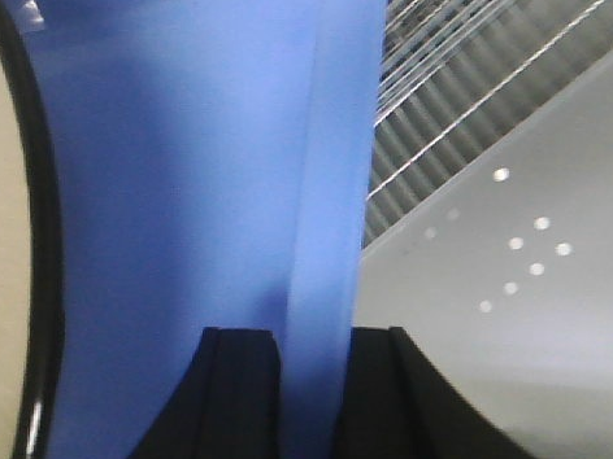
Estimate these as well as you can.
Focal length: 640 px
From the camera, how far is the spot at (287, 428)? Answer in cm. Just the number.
9.8

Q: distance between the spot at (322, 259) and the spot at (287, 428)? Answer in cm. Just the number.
2.8

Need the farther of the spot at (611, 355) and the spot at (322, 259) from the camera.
spot at (611, 355)

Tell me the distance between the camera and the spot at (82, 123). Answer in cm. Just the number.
18.7

